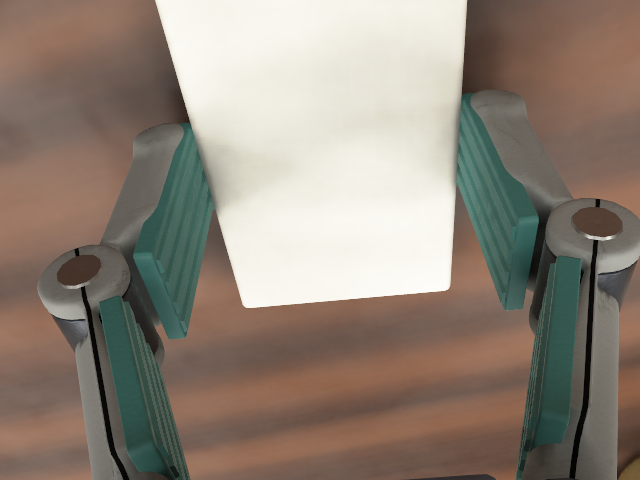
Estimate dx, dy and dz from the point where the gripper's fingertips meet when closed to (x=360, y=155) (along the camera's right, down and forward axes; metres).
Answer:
(0.007, -0.006, 0.004)

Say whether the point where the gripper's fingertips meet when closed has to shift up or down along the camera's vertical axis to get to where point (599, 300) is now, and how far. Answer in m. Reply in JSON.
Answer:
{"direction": "down", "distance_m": 0.023}

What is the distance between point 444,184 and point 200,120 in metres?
0.06

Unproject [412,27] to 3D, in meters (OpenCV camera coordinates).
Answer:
(0.018, -0.042, 0.119)

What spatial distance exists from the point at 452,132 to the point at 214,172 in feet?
0.18

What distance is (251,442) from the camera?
24.9cm

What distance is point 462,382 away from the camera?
224mm

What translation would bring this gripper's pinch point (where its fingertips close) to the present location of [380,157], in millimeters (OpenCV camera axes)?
(11, -6, 4)

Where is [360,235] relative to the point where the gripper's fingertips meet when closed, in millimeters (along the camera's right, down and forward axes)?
(8, 12, 20)

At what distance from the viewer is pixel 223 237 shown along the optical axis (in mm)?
157

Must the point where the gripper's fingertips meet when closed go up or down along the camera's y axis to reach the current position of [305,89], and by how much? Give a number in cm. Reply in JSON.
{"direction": "up", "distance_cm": 1.8}

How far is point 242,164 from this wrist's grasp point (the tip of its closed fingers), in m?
0.02

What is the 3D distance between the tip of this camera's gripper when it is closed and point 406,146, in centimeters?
1.9

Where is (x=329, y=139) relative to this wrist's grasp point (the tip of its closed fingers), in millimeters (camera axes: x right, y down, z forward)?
(0, -9, 0)

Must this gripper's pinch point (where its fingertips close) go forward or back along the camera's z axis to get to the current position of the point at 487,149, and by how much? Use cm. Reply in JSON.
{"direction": "back", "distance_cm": 1.8}

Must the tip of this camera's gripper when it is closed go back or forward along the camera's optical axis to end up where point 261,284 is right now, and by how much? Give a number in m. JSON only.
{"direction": "forward", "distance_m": 0.032}

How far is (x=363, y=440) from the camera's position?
25.1 cm

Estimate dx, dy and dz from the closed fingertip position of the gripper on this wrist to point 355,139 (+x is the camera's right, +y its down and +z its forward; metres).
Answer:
(0.005, -0.009, 0.001)

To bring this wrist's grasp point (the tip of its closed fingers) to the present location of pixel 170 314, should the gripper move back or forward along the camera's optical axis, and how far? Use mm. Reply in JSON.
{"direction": "back", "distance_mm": 20}

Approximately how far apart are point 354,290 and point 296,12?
0.263 ft
